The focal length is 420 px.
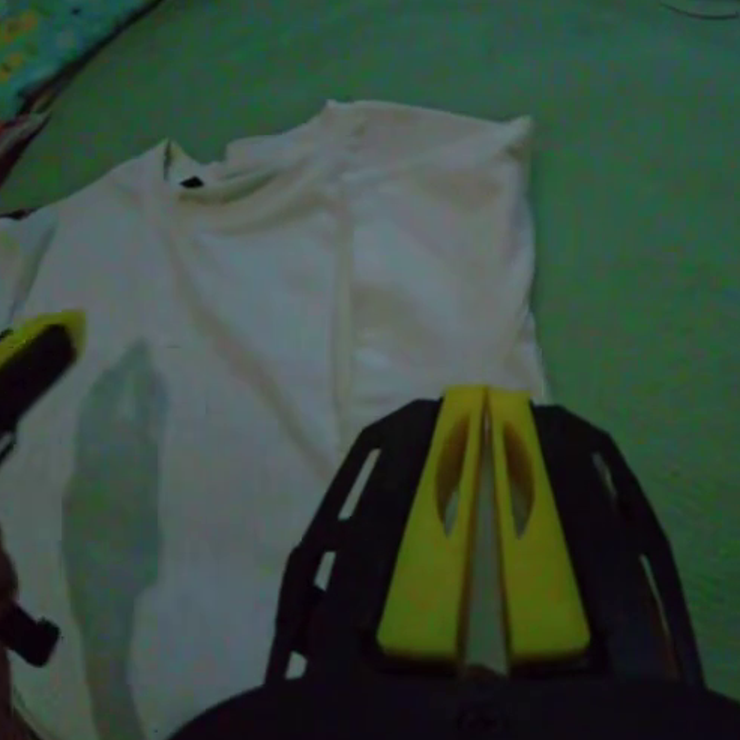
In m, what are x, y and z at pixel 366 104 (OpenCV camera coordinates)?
(-0.019, -0.281, 0.412)

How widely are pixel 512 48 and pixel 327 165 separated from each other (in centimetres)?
32.3

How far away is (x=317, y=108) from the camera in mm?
473

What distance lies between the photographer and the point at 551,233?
1.053 feet

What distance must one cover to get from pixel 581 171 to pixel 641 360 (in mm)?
200

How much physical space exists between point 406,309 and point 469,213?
0.102m

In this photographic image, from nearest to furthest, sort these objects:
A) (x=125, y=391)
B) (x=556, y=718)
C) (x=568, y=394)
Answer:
(x=556, y=718) → (x=568, y=394) → (x=125, y=391)

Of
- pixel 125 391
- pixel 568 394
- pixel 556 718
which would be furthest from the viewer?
pixel 125 391

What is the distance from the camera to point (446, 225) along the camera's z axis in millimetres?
343

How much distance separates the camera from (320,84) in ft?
1.640

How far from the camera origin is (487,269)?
1.040ft

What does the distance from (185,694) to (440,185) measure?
48.1 cm

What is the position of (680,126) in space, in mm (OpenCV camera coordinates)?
(321, -289, 342)

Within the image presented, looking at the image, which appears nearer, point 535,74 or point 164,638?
point 164,638

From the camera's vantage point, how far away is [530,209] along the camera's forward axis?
334 millimetres

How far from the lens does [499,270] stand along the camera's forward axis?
0.313 metres

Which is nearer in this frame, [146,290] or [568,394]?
[568,394]

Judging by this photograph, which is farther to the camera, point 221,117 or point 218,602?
point 221,117

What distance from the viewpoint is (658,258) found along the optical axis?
0.940ft

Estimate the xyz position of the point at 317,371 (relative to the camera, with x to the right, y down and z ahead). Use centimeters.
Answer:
(-4.1, 0.1, 33.0)

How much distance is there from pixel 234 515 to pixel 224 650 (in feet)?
0.347

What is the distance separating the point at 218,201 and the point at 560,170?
0.340m

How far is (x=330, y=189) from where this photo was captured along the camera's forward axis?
1.281 feet
